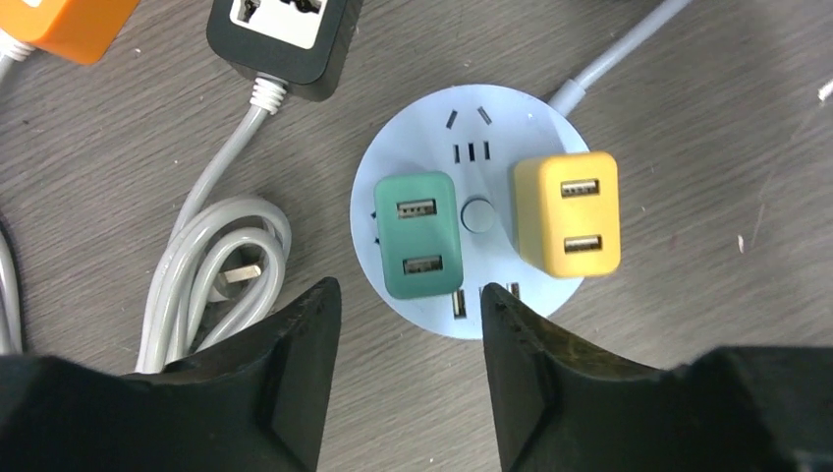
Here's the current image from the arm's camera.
Input: Rotate the picture 90 degrees clockwise: which edge, bottom or top, is the yellow two-port plug near 565,184 now closer to?
Output: bottom
Input: Should a person facing the camera turn left to look at the yellow two-port plug near 565,184?
Output: yes
